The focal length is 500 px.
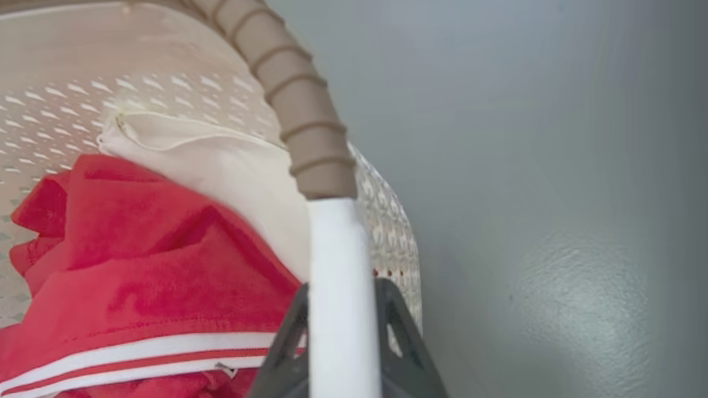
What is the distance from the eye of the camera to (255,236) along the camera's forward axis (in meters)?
0.172

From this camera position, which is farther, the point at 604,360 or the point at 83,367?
the point at 604,360

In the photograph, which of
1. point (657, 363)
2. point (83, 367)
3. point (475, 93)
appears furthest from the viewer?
point (475, 93)

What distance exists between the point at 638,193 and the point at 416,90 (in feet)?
0.357

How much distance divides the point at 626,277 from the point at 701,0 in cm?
11.9

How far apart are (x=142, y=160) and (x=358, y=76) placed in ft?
0.414

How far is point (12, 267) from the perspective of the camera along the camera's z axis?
245 millimetres

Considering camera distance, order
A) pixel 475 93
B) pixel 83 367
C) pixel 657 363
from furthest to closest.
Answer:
pixel 475 93
pixel 657 363
pixel 83 367

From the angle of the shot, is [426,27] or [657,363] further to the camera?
[426,27]

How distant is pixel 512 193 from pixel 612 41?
77 millimetres

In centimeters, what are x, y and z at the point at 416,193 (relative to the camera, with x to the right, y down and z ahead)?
(3.0, -0.2, 24.0)

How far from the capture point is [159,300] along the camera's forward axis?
15.8 centimetres

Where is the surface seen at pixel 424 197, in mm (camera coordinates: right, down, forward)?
(34, 0, 238)

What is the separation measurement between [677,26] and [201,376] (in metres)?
0.236

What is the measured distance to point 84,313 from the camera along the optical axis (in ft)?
0.520

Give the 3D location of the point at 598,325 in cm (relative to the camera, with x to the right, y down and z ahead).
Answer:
(10.2, 5.3, 20.4)

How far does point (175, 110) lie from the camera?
175 millimetres

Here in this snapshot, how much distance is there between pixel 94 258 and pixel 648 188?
8.64 inches

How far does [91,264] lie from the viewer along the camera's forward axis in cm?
16.9

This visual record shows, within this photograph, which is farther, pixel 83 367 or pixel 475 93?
pixel 475 93

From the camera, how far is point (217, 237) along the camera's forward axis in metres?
0.172

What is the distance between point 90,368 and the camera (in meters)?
0.152

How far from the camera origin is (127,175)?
0.181m
